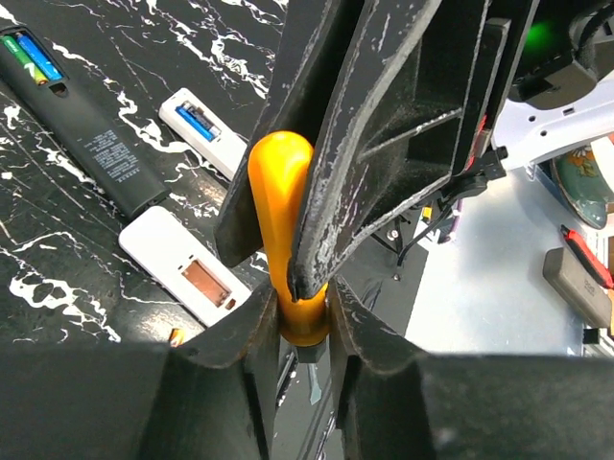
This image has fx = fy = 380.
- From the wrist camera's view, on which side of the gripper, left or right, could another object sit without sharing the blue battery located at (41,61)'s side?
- right
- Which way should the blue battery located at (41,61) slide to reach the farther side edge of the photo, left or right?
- right
